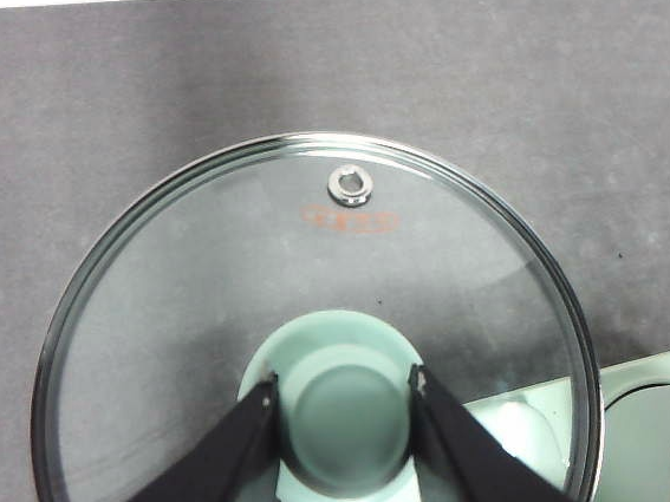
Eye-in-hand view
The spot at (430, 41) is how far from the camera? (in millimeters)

~499 mm

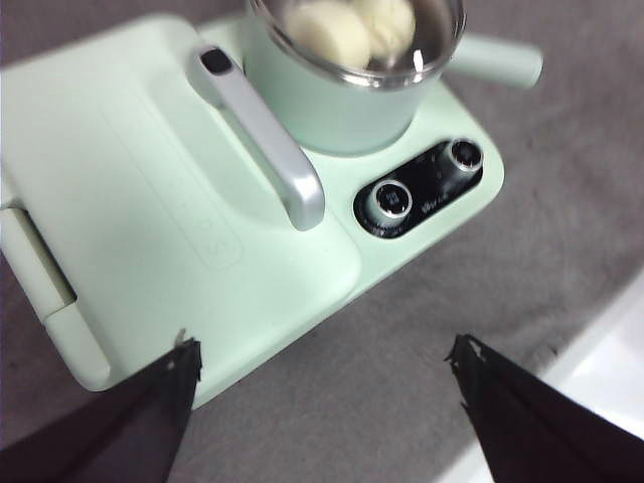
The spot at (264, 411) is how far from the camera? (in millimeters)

~345 mm

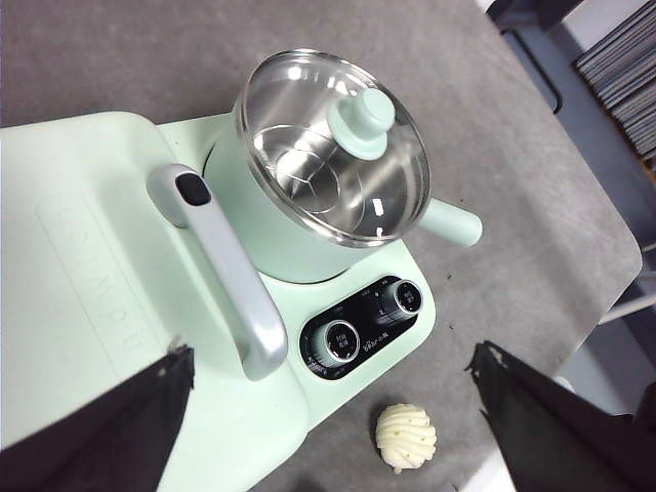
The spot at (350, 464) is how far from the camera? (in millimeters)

~397 mm

